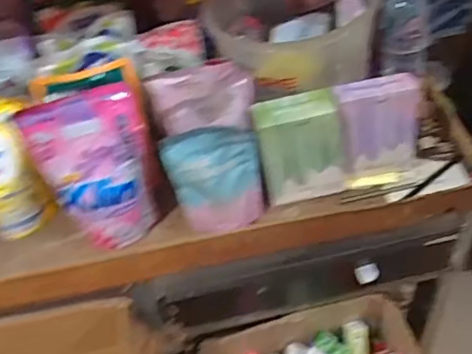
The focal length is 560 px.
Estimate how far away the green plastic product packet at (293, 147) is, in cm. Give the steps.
Opposite edges: (291, 95), (312, 198)
True size ≈ 14.7 cm
Size in the image = √((312 - 291)² + (198 - 95)²) = 105 px
Depth = focal length · true size / size in the image = 560 · 14.7 / 105 = 78.4 cm
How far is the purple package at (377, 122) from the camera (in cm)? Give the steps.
Opposite edges: (379, 77), (379, 169)
True size ≈ 13.1 cm
Size in the image = 169 - 77 = 92 px
Depth = focal length · true size / size in the image = 560 · 13.1 / 92 = 79.7 cm
